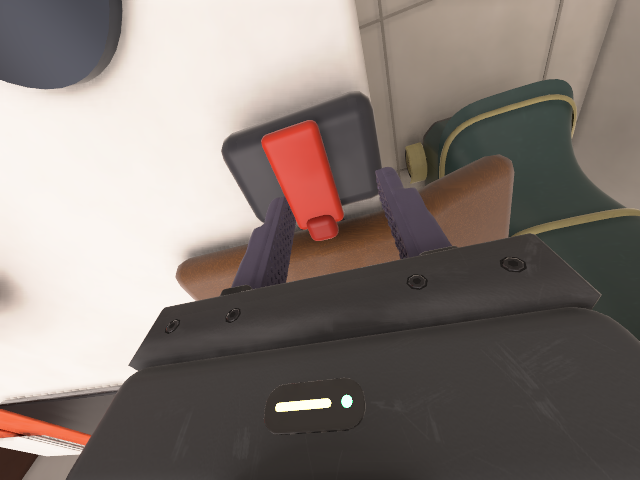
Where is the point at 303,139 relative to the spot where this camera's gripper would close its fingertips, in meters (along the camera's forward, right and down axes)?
(0.024, -0.020, -0.046)

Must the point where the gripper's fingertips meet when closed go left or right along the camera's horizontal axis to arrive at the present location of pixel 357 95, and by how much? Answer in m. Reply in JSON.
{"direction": "right", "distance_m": 0.019}

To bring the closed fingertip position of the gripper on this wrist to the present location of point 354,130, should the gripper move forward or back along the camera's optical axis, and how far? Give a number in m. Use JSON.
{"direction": "forward", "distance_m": 0.029}

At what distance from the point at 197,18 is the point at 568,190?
2.588 ft

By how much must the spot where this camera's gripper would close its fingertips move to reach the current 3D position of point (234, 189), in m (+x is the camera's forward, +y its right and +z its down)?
(0.121, -0.104, -0.030)

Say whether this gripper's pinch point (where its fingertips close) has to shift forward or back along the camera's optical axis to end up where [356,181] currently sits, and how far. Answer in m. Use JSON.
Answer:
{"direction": "forward", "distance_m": 0.055}

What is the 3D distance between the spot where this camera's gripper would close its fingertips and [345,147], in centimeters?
6.0

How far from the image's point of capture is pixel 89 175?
263 millimetres

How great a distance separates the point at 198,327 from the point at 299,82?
0.693 ft

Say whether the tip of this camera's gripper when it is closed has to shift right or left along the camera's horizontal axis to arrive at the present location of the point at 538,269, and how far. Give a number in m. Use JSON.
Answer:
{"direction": "right", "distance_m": 0.039}

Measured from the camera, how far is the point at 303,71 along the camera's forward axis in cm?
20.1

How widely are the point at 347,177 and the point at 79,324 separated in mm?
582

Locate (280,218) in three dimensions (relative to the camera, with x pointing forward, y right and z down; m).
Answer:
(0.132, -0.022, -0.012)

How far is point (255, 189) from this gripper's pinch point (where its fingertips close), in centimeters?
9.1

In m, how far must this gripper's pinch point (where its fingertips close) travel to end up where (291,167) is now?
0.06

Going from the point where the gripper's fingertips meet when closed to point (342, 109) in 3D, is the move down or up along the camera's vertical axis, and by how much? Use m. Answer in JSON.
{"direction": "up", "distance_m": 0.067}

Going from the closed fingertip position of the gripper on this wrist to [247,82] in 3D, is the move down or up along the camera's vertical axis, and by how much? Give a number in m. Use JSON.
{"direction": "up", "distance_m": 0.108}

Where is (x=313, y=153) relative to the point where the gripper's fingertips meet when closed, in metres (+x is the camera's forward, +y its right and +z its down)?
(0.031, -0.013, -0.038)

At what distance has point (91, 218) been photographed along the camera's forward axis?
0.30 m

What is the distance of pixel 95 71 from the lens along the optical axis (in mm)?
195
